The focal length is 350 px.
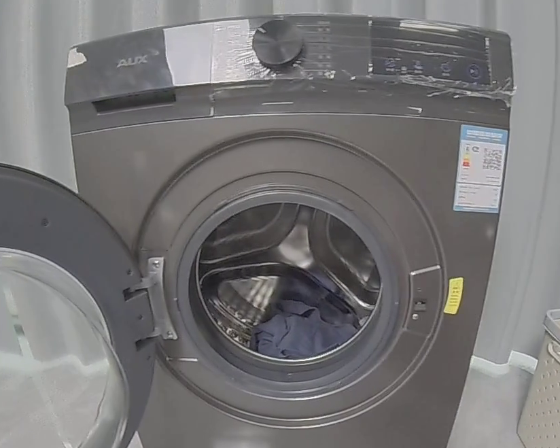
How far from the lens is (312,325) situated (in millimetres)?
676

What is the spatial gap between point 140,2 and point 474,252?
3.297 ft

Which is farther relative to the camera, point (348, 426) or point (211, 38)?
point (348, 426)

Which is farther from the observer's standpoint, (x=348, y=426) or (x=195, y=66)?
(x=348, y=426)

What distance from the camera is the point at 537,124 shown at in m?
0.850

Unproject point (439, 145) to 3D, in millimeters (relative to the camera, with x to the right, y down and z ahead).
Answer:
(195, -103, 416)

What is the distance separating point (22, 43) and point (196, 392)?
1.119 m

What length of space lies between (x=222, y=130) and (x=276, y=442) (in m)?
0.504

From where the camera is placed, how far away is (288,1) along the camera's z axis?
2.880 ft

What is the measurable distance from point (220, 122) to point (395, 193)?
235 mm

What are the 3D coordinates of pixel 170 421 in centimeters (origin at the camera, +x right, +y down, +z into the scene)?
(-20.3, 34.4, 55.1)

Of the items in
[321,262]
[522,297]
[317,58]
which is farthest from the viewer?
[522,297]

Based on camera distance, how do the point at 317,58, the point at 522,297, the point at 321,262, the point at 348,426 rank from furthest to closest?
the point at 522,297, the point at 321,262, the point at 348,426, the point at 317,58

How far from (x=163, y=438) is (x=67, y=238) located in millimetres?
427

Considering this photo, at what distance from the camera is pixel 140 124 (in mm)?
450

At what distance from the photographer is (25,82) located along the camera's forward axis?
0.931 m

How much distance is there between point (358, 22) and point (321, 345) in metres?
0.546

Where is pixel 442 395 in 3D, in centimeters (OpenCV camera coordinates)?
(26.4, 27.0, 48.6)

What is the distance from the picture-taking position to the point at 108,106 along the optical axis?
44.9 cm

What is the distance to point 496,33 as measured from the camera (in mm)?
383

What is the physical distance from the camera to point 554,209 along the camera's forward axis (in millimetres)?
924

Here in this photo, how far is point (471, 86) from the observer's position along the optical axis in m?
0.387
